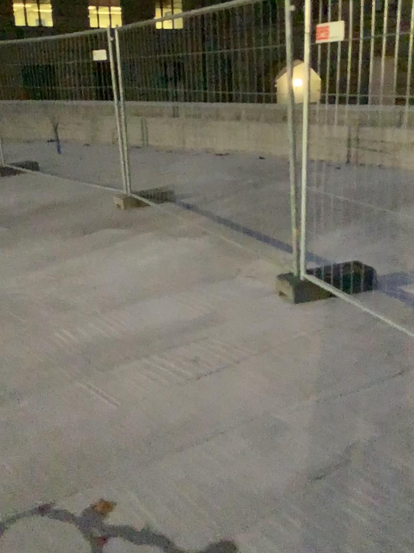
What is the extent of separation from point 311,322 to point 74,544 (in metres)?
2.08

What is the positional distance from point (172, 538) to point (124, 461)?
486 mm

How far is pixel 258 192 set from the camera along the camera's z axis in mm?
4562

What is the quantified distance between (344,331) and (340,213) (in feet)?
2.29

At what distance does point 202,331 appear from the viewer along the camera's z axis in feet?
12.3

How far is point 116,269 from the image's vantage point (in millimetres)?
4851

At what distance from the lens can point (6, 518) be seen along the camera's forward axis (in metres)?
2.26

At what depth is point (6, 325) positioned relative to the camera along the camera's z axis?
3.95 m

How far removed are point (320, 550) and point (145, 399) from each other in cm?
122

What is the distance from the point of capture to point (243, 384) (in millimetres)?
3122

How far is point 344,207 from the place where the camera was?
360 centimetres

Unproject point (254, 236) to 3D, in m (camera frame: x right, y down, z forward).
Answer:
(0.37, -0.30, 4.75)

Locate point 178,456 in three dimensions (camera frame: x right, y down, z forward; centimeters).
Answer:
(-12, 72, 257)

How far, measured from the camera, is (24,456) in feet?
8.57

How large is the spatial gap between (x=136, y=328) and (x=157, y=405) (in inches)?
36.8

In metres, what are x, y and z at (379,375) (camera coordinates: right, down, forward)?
(0.86, 0.50, 3.11)

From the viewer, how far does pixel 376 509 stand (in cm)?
219
